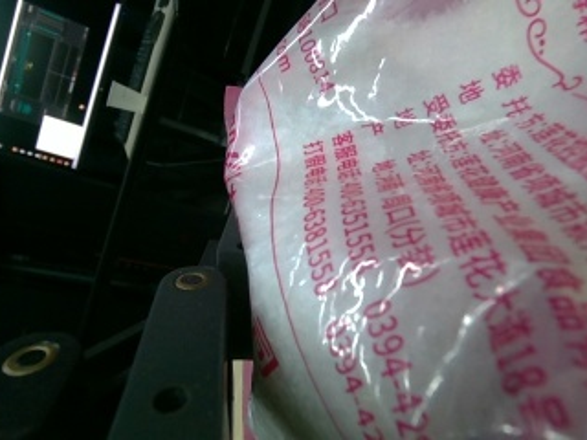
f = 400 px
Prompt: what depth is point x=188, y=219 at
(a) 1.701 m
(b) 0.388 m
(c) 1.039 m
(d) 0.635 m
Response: (a)

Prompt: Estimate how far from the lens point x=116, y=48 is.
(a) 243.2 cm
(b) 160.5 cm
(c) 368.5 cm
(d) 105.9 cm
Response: (b)

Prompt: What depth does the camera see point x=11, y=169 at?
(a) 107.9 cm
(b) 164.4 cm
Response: (b)

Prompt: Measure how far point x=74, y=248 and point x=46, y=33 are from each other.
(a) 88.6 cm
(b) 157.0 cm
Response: (a)

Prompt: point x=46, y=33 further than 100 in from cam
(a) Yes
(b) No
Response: (b)

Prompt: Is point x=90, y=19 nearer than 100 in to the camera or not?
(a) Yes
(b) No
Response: (a)

